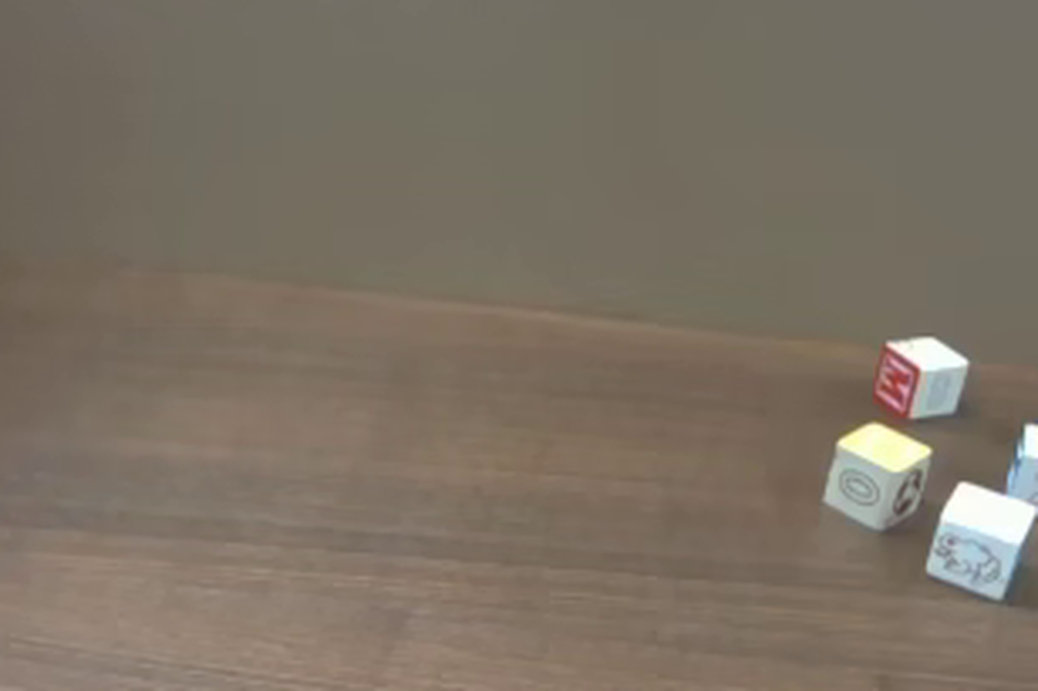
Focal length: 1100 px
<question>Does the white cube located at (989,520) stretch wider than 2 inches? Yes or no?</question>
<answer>no</answer>
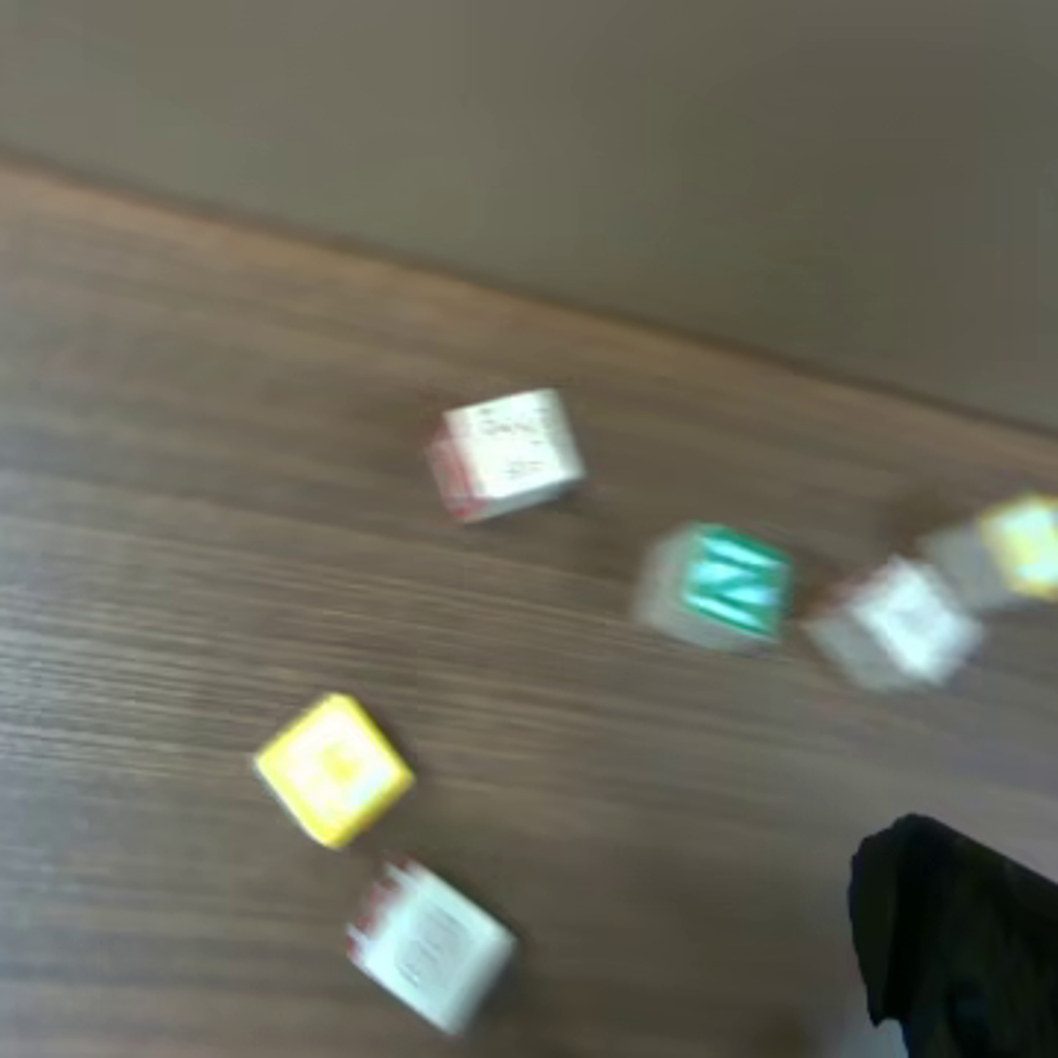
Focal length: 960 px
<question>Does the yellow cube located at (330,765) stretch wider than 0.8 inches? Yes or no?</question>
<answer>yes</answer>
